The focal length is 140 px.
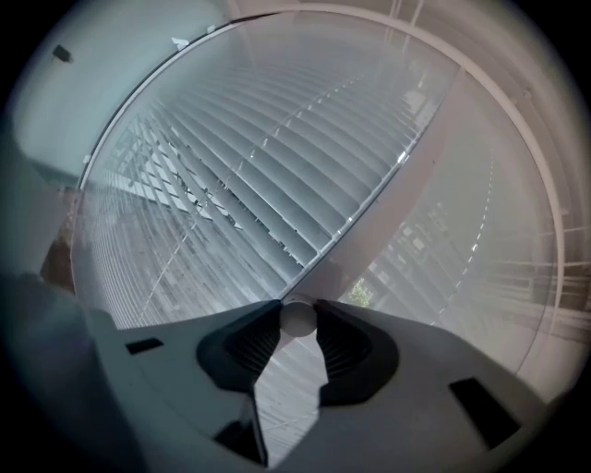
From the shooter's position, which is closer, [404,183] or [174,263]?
[404,183]

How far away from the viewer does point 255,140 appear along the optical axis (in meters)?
0.169

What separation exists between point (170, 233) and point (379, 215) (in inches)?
10.79

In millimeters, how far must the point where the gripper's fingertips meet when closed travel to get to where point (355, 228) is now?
82

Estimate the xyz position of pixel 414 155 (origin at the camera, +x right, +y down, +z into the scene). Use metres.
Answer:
(0.132, -0.089, 0.116)

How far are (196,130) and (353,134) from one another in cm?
26.9

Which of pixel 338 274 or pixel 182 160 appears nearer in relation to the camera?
pixel 338 274

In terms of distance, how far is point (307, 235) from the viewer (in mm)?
148

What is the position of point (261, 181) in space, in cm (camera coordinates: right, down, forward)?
(-4.2, -6.5, 16.0)

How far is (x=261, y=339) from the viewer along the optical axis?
76mm

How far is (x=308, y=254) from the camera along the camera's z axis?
5.71 inches

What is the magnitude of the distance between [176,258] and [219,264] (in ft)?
0.262

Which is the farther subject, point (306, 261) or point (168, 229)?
point (168, 229)

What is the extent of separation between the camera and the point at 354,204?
0.145 metres

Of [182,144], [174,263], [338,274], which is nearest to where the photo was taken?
[338,274]

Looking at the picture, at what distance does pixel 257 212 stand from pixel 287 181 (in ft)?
0.168

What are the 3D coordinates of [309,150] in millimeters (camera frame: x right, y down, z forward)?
(17, -106, 158)

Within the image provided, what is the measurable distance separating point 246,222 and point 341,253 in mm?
111

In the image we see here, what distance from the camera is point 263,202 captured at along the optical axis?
0.516 feet

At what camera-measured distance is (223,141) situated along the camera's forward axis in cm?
17.5

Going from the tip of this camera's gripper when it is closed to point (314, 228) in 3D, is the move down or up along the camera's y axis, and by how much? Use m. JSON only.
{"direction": "up", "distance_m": 0.060}

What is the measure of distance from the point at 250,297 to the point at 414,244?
0.201m

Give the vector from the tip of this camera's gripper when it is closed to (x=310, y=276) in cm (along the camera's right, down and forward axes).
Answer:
(1.9, -1.8, 0.6)

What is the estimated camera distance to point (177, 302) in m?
0.157

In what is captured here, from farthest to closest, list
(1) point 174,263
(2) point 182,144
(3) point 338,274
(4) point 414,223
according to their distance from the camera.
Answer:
(2) point 182,144, (1) point 174,263, (4) point 414,223, (3) point 338,274

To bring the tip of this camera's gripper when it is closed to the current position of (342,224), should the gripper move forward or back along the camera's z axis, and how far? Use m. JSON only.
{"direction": "forward", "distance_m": 0.038}

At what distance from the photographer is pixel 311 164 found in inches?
6.14
